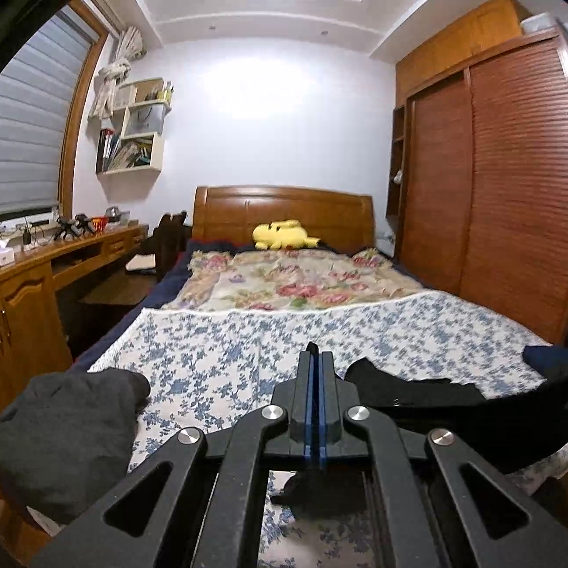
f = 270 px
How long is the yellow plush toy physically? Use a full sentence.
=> Measured along its longest side, the yellow plush toy is about 0.39 meters.
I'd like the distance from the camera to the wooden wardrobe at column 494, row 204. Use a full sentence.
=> The range from the camera to the wooden wardrobe at column 494, row 204 is 1.04 meters.
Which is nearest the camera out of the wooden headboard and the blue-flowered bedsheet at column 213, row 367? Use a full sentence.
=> Measured from the camera, the closer of the wooden headboard and the blue-flowered bedsheet is the blue-flowered bedsheet.
